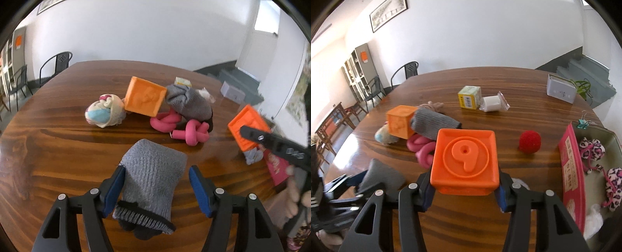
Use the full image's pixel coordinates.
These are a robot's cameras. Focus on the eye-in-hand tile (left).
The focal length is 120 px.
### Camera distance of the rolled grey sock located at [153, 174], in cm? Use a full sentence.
The rolled grey sock located at [153, 174] lies at roughly 10.2 cm from the camera.

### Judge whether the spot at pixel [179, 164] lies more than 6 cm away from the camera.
yep

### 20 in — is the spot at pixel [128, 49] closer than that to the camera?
nope

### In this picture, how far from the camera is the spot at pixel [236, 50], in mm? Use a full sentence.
The spot at pixel [236, 50] lies at roughly 1306 mm from the camera.

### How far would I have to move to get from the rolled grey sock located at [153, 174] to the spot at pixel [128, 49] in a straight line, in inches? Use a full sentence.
Between the rolled grey sock located at [153, 174] and the spot at pixel [128, 49], the distance is 75.1 in.

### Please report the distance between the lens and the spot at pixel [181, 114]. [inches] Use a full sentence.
Relative to the camera, the spot at pixel [181, 114] sits at a depth of 8.1 in.

